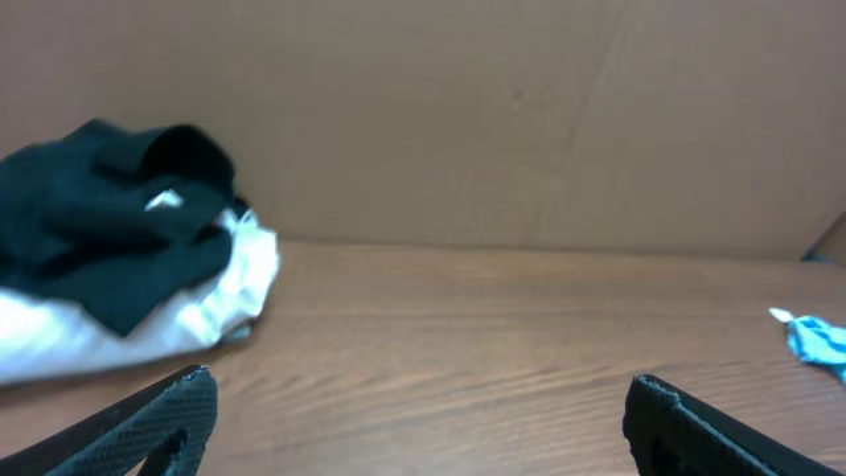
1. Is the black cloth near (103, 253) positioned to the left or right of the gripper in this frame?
Left.
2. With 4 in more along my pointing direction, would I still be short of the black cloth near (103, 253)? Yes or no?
Yes.
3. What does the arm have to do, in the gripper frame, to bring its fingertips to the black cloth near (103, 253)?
10.2 in left, 3.5 in down, 9.1 in forward.
